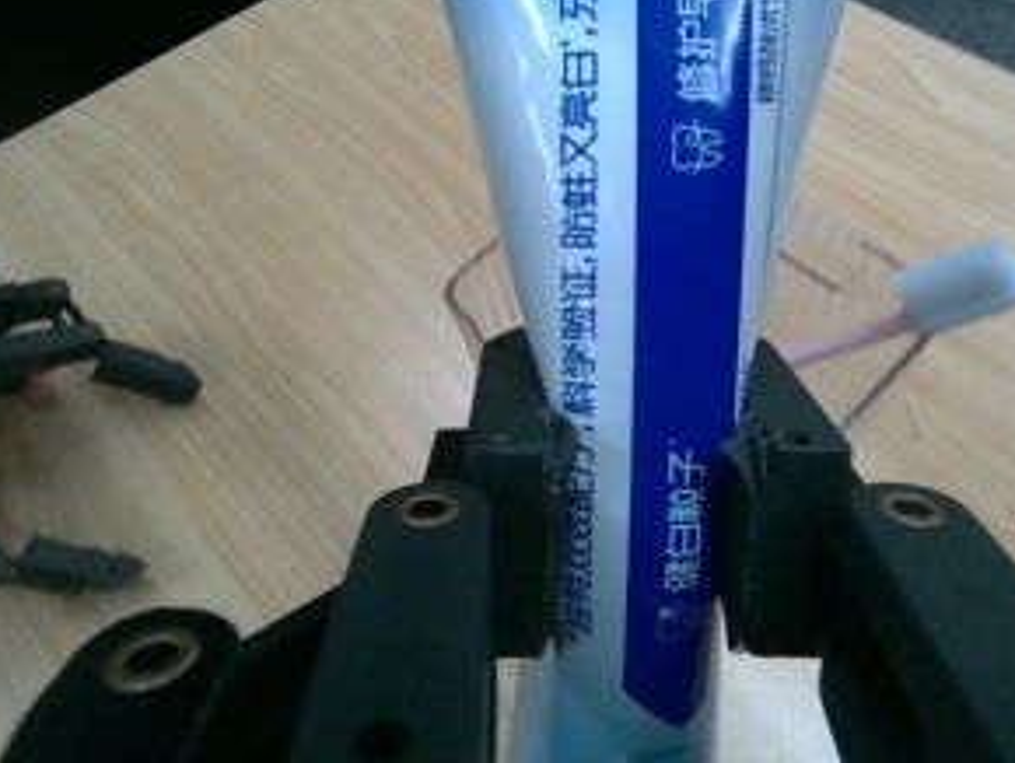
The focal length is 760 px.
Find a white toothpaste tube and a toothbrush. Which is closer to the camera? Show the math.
White toothpaste tube: at (645, 33), depth ≈ 6.9 cm
Toothbrush: at (971, 281), depth ≈ 17.2 cm
Comparison: 6.9 < 17.2
Closer: white toothpaste tube
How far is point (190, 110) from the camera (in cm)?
45.0
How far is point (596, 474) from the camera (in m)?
0.080
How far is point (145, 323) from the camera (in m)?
0.364
